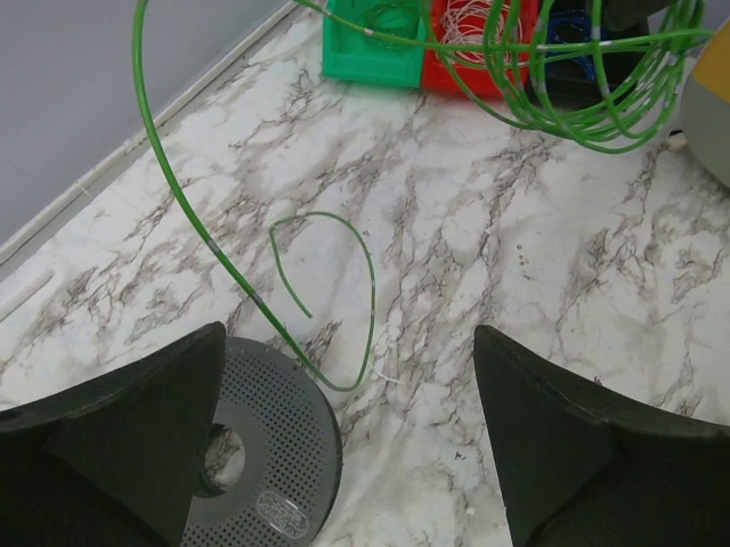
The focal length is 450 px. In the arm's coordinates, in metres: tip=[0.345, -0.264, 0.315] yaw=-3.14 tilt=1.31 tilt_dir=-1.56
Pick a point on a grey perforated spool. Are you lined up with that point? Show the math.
Grey perforated spool: at (277, 506)
Going straight down, the gripper lands at: (372, 431)
Error right in the picture ~ -0.070 m
Error up in the picture ~ -0.061 m
Picture right, in the arm's axes = (cos(yaw), sin(yaw)) = (cos(-3.14), sin(-3.14)) = (-1.000, -0.002)
Picture up, in the arm's axes = (-sin(yaw), cos(yaw)) = (0.002, -1.000)
Move = error right * picture right + error up * picture up = -0.070 * (-1.000, -0.002) + (-0.061) * (0.002, -1.000) = (0.070, 0.061) m
Target = tip + move = (0.345, -0.264) + (0.070, 0.061) = (0.415, -0.203) m
Length of the move = sqrt(0.070**2 + 0.061**2) = 0.093 m
Lined up (within 0.02 m)? 0.093 >= 0.02, so no
